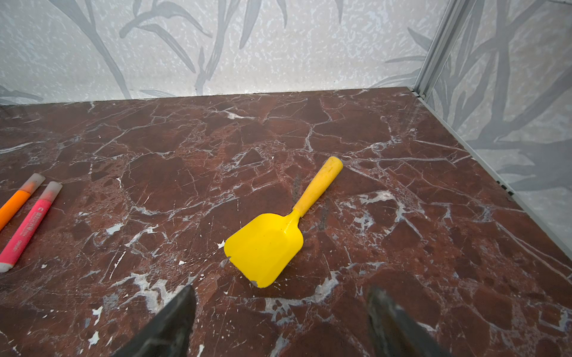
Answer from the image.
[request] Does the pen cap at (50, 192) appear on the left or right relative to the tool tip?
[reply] left
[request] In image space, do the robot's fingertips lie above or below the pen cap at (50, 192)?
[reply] below
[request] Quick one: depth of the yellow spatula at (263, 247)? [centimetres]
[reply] 23.9 centimetres
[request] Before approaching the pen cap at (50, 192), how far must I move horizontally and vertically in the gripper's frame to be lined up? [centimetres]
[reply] 35.1 centimetres left, then 6.9 centimetres down
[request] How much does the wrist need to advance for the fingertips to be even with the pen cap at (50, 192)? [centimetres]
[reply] 21.3 centimetres
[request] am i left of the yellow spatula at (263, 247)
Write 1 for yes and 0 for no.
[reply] 0
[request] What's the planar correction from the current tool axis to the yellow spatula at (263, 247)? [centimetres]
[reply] 1.6 centimetres left, then 8.7 centimetres down
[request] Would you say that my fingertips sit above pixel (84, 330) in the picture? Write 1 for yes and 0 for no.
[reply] 1
